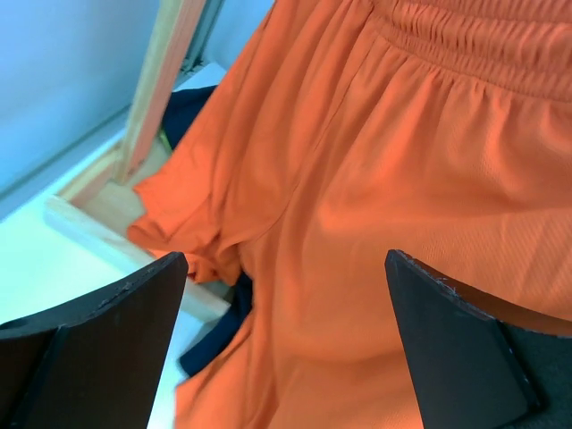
(1) Is pixel (69, 102) nearer the camera than pixel (361, 211) is?
(A) Yes (B) No
Solution: (B) No
(2) Which object lies further away from the lens, pixel (210, 263) or pixel (451, 355)?
(A) pixel (210, 263) (B) pixel (451, 355)
Solution: (A) pixel (210, 263)
(3) Need depth of pixel (441, 189) from the camera.
(A) 225 mm (B) 144 mm
Solution: (A) 225 mm
(4) In this image, is pixel (222, 234) over 300 mm away from the camera?
(A) No (B) Yes
Solution: (B) Yes
(5) At what distance from the camera does pixel (79, 268) appear?
(A) 394 mm (B) 275 mm (C) 563 mm (D) 192 mm
Solution: (A) 394 mm
(6) distance from pixel (222, 234) to pixel (441, 189)?
(A) 279 mm (B) 85 mm (C) 154 mm
Solution: (A) 279 mm
